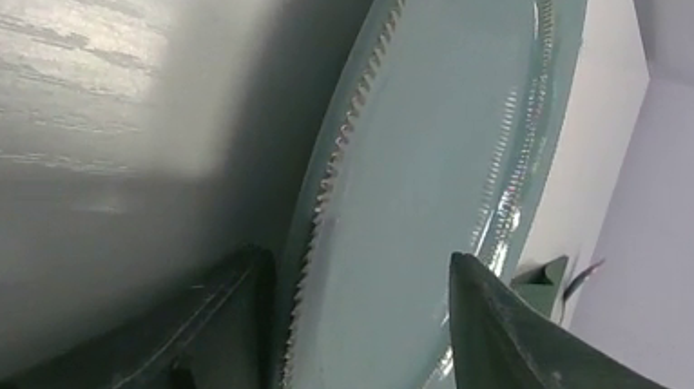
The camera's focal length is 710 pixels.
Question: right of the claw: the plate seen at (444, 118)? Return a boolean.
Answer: True

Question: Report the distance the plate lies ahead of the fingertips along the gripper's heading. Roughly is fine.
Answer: 7 cm.

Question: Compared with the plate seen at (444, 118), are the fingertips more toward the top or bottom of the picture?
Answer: Bottom.

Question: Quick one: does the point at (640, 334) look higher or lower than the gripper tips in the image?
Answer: Lower.

